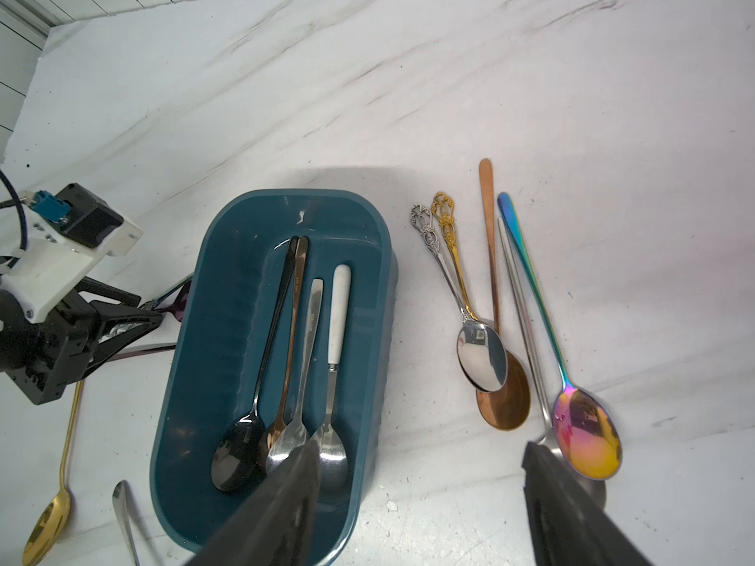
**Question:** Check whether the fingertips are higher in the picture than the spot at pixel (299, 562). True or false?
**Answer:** True.

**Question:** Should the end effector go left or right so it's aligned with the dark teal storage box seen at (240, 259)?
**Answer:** Confirmed: left.

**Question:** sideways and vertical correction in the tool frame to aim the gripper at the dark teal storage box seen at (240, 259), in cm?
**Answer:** Move the gripper 16.7 cm to the left and 2.7 cm down.

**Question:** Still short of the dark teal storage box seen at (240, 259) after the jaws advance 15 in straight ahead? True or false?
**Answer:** False

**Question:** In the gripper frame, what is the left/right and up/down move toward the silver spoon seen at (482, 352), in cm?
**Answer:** The alignment correction needed for the silver spoon seen at (482, 352) in gripper coordinates is 4.4 cm to the right and 6.4 cm down.

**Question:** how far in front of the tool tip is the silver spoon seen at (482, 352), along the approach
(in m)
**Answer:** 0.129 m forward.

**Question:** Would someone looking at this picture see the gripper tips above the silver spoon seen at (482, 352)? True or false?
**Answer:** False.

